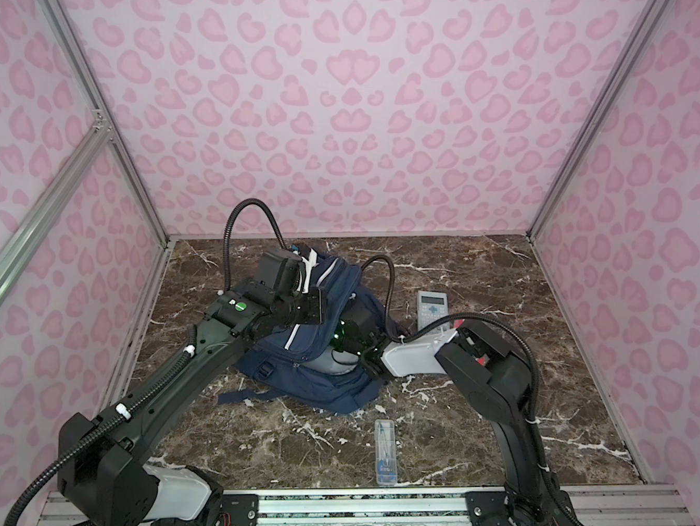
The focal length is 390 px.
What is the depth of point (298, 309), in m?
0.658
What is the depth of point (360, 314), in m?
0.751
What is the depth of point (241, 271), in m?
1.144
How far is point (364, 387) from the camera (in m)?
0.855
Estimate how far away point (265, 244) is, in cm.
121.5
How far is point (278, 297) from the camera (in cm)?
63.0
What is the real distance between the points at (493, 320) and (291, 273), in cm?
30.2
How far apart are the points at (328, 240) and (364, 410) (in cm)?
54.3
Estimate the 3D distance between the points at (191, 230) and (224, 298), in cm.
78.0
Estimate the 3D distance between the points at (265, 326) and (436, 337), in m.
0.273
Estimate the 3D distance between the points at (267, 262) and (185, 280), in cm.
64.2
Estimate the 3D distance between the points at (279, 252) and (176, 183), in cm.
66.8
